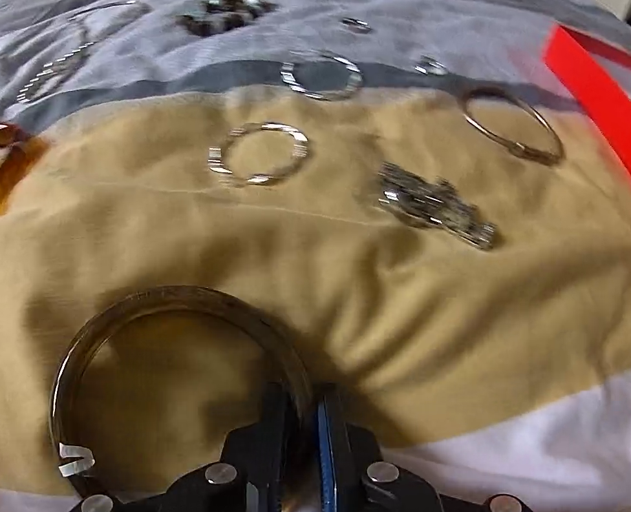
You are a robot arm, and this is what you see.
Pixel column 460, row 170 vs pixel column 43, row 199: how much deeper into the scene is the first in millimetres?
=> 38 millimetres
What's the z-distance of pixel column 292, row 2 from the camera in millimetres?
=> 268 millimetres
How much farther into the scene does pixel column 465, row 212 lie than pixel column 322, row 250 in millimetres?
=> 32 millimetres
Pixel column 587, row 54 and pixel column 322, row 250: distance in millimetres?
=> 270 millimetres
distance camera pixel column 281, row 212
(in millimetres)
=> 129 millimetres
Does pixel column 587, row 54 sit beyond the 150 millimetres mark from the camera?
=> yep
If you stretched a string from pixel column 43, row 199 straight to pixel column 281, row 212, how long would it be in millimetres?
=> 95 millimetres
